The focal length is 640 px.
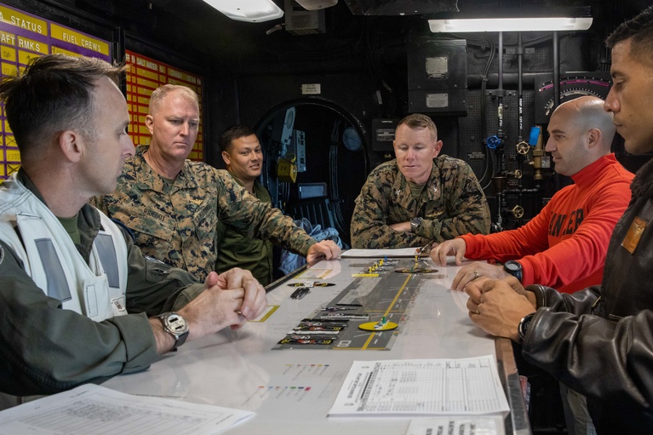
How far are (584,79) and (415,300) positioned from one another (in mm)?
4468

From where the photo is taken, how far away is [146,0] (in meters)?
4.84

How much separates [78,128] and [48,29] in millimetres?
2570

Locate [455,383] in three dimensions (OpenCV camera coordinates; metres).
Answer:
(0.27, 0.34, 1.32)

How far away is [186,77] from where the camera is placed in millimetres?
6308

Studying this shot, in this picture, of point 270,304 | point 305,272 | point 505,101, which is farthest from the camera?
point 505,101

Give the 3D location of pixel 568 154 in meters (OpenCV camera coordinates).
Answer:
(1.06, -0.28, 2.77)

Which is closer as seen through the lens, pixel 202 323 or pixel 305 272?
pixel 202 323

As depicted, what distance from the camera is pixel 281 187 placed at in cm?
781

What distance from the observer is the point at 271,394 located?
4.36 feet

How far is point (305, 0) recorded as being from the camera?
474cm

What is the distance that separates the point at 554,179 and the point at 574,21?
60.3 inches

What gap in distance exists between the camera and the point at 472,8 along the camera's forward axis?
20.2 feet

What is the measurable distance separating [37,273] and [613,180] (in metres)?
2.17

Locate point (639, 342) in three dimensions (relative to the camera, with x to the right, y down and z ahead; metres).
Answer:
(0.58, 0.23, 1.15)

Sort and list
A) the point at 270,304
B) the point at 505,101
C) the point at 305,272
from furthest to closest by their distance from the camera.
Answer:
the point at 505,101 > the point at 305,272 > the point at 270,304

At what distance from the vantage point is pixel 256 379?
4.71ft

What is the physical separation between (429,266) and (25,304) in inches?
78.1

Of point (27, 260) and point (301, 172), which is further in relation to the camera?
point (301, 172)

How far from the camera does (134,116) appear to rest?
518 cm

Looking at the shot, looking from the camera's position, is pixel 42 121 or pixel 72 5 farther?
pixel 72 5

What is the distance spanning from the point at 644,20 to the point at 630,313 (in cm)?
67

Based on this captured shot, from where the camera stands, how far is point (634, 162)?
5.70 meters
